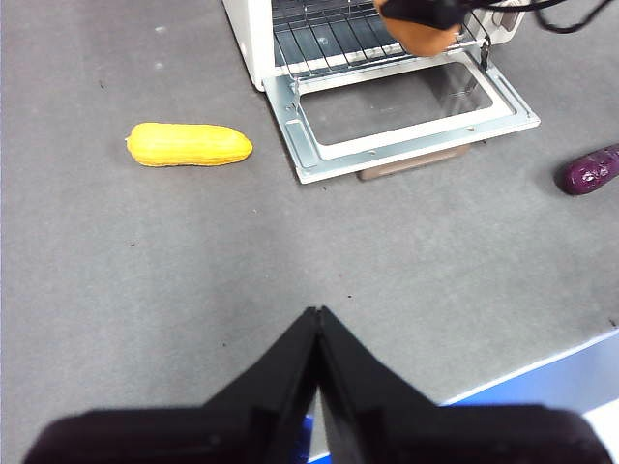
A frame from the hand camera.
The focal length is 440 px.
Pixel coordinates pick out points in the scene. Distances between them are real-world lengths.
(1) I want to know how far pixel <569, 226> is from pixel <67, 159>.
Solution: 58.0 centimeters.
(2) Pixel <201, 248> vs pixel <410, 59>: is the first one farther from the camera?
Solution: No.
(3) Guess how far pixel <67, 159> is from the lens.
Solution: 51.2 centimeters.
